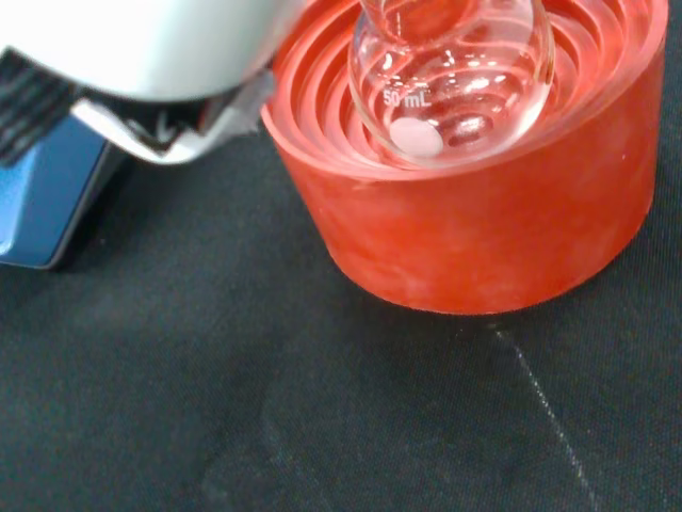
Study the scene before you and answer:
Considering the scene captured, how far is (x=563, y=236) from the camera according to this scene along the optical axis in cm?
14.3

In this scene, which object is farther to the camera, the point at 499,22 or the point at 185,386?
the point at 185,386

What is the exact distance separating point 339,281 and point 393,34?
67mm

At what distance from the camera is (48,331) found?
0.199 meters

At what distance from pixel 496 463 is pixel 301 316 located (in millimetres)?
64

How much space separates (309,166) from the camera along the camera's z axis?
0.457ft

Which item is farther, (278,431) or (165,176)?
(165,176)

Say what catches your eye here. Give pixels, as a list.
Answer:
- red ribbed ring stand (481, 228)

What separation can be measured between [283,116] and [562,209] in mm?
69

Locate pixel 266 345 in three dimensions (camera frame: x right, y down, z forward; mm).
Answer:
(-20, 23, 172)

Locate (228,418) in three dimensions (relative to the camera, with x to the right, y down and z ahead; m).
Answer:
(-0.028, 0.040, 0.161)

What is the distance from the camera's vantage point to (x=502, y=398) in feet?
0.471

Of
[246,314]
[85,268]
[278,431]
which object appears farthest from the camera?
[85,268]

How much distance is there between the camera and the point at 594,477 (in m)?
0.128

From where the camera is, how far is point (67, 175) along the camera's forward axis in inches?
8.03

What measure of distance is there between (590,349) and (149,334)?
11.8 centimetres

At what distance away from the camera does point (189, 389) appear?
0.170 m

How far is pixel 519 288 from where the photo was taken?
151 mm
